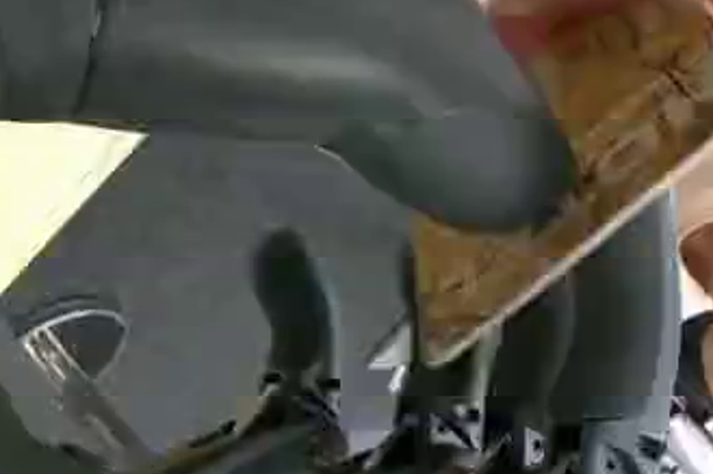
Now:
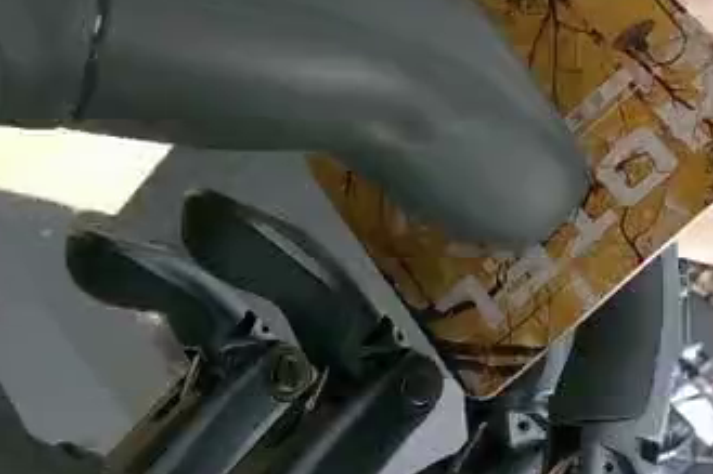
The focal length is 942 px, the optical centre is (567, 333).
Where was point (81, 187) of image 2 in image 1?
out of view
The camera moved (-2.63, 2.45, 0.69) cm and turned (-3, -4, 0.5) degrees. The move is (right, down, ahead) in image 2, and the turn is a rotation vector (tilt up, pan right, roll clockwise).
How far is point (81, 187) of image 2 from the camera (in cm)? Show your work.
Match in image 1: out of view, so can't triangulate
Estimated depth ~ 56.8 cm
